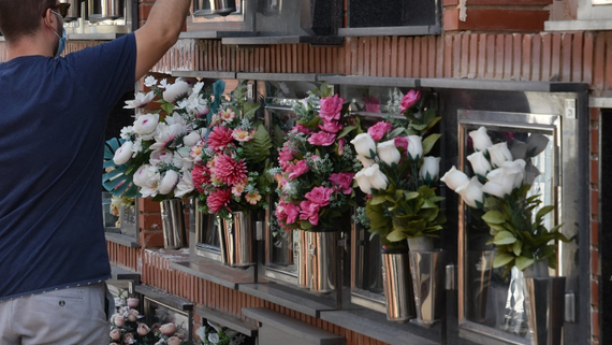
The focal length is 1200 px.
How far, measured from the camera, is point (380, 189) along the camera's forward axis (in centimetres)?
382

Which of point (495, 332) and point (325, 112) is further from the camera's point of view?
point (325, 112)

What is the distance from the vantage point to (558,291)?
3308mm

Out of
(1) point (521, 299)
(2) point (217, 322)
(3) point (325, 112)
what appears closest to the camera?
(1) point (521, 299)

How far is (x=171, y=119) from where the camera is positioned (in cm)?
542

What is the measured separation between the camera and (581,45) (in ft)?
10.8

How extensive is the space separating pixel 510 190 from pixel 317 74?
1483 mm

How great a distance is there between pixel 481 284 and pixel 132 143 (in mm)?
2262

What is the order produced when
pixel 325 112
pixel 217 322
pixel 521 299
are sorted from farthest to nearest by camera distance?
pixel 217 322 → pixel 325 112 → pixel 521 299

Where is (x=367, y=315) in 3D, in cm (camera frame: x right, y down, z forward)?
(23, 52, 439)

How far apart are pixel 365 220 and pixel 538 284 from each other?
3.20 ft

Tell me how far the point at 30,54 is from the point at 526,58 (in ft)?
5.04

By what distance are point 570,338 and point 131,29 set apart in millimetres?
3856

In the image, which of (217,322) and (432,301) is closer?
(432,301)

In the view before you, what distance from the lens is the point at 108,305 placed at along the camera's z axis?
4102 millimetres

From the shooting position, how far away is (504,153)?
345 centimetres

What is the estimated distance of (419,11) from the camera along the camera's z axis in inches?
172

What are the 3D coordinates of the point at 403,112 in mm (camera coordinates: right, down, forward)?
(327, -202, 4029)

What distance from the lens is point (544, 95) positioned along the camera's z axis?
338 centimetres

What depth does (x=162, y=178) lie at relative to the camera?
5.29 m

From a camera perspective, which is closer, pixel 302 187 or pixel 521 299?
pixel 521 299

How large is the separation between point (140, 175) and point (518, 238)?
2434mm

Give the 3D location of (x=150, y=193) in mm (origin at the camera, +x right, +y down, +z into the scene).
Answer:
(-691, 95, 5364)
